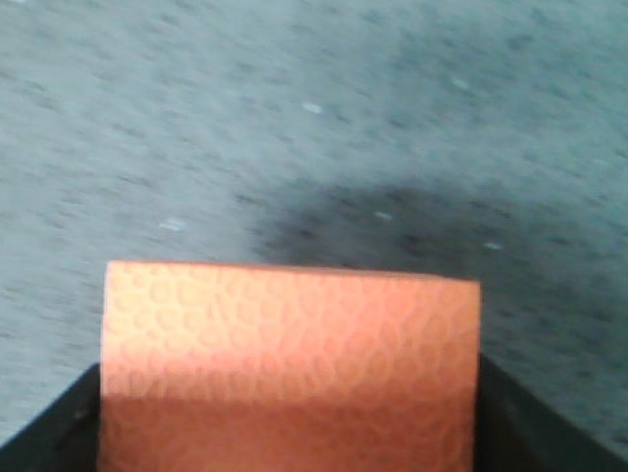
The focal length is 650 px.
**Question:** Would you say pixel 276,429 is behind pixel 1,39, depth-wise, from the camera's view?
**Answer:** No.

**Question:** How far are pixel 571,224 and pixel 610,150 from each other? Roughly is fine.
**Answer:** That's roughly 1 inch.

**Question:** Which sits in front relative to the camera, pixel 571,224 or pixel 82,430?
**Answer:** Pixel 82,430 is nearer the lens.

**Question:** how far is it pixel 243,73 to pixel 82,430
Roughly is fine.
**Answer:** Estimated: 6 inches.

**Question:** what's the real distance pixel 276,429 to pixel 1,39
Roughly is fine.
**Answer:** Approximately 7 inches.

